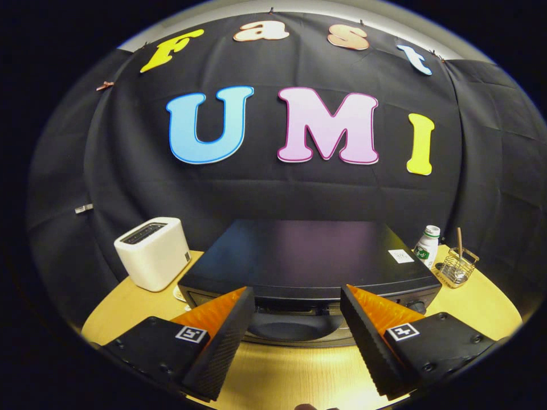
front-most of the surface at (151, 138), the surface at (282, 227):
The surface at (282, 227)
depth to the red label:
Not in frame
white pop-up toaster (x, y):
(152, 253)
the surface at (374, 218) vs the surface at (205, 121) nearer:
The surface at (205, 121)
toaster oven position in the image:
(305, 256)
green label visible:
Yes
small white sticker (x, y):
(400, 256)
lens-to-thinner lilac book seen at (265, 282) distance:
Not found
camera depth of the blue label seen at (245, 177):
No blue label visible
